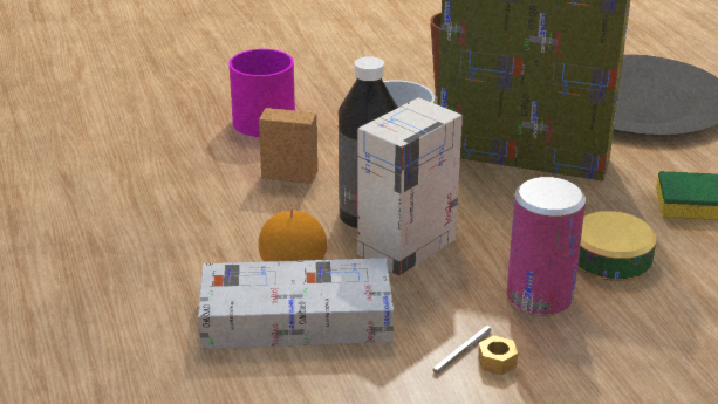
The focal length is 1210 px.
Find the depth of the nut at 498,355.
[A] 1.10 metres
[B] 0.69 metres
A
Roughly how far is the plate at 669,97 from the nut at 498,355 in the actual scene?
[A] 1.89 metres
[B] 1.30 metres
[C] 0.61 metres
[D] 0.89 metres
C
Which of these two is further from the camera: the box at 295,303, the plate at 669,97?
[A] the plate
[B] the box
A
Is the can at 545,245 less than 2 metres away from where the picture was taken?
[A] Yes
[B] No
A
